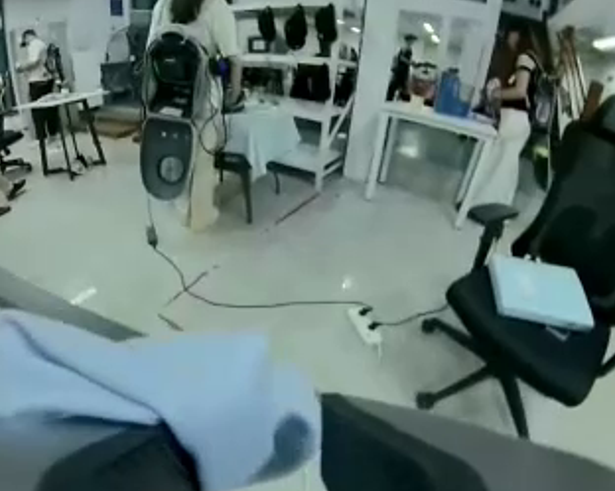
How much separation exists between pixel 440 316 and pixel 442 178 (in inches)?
67.57

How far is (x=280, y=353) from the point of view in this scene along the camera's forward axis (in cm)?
112.1

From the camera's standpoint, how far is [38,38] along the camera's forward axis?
2.63 m

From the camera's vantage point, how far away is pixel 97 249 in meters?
1.53

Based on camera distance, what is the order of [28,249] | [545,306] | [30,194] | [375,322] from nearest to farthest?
[545,306] < [375,322] < [28,249] < [30,194]

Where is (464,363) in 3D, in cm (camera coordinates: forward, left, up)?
(116.2, -67.9, -50.0)

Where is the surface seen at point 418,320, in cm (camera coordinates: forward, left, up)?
(135.5, -53.1, -35.1)

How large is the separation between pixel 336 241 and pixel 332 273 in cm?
31.7

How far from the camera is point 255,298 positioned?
1.36 metres

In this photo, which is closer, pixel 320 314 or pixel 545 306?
pixel 545 306

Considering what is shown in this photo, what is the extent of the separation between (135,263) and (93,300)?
325mm

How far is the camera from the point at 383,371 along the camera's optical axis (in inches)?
43.44

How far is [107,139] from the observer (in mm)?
3438

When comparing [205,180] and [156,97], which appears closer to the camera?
[156,97]

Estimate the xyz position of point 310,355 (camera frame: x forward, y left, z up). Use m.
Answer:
(1.130, -0.017, -0.437)

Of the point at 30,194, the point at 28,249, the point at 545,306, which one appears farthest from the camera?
the point at 30,194

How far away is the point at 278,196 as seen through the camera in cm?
232.3

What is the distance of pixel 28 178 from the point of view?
7.587 feet

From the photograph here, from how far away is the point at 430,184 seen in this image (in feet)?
8.87

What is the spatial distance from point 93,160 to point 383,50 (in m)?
3.06

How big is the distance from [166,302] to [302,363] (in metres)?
0.69

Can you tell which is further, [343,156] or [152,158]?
[343,156]

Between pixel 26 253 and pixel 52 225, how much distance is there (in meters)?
0.34
